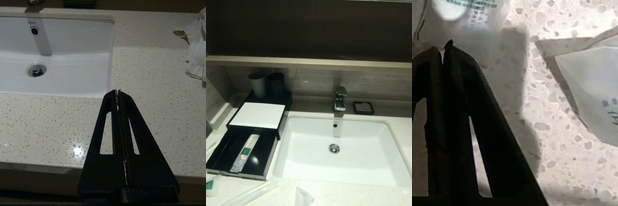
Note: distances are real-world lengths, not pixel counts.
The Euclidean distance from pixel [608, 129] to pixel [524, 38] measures 0.052 metres.
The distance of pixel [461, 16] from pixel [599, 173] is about 0.106 metres.
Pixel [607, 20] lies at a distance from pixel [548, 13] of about 0.025 metres.
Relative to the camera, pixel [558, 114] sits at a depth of 0.216 metres.
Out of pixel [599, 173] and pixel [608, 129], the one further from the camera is pixel [599, 173].
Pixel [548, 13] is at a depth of 0.198 metres.
